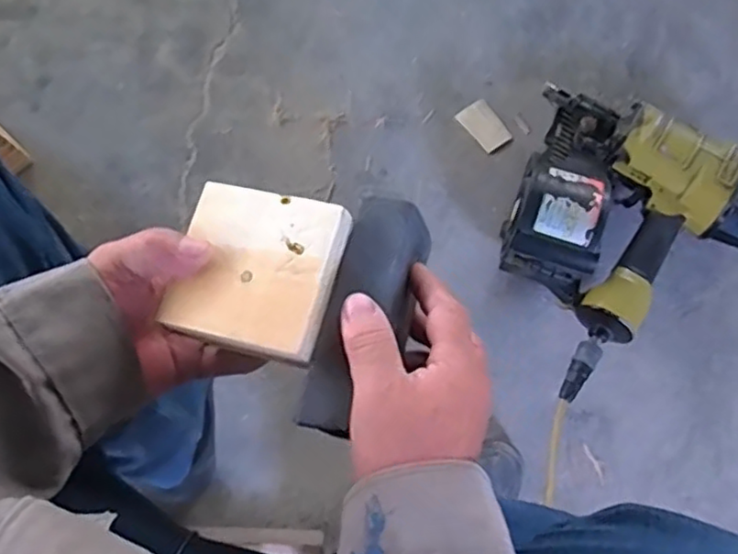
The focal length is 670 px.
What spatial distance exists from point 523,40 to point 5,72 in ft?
2.36

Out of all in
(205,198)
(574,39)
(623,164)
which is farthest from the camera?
(574,39)

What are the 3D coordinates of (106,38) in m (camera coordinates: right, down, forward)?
(-0.369, -0.336, 0.966)

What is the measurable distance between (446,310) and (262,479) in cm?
48.5

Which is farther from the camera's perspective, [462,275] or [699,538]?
[462,275]

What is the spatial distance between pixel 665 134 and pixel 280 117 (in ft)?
1.63

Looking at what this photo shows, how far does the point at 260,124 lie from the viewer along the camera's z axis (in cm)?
90.9

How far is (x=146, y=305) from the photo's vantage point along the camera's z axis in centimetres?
41.4

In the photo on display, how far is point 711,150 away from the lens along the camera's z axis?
30.51 inches

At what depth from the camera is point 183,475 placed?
2.292 ft

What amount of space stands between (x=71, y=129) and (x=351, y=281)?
0.68 meters

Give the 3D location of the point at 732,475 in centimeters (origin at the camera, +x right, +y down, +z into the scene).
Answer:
(43.9, 24.0, 78.0)

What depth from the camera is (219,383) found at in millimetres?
798

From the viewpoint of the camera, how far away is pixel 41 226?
0.49 m

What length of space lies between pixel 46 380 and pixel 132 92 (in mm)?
654

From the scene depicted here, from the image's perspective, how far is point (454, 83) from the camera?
3.037 ft

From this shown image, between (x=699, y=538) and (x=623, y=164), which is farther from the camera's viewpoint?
(x=623, y=164)

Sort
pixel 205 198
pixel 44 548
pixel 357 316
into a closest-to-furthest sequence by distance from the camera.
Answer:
1. pixel 44 548
2. pixel 357 316
3. pixel 205 198

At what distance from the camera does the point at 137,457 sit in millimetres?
649

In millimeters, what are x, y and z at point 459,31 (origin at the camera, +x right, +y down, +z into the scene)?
(131, -353, 953)

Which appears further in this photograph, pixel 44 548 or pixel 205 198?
pixel 205 198

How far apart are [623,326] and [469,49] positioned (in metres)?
0.45

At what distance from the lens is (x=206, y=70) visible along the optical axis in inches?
37.13
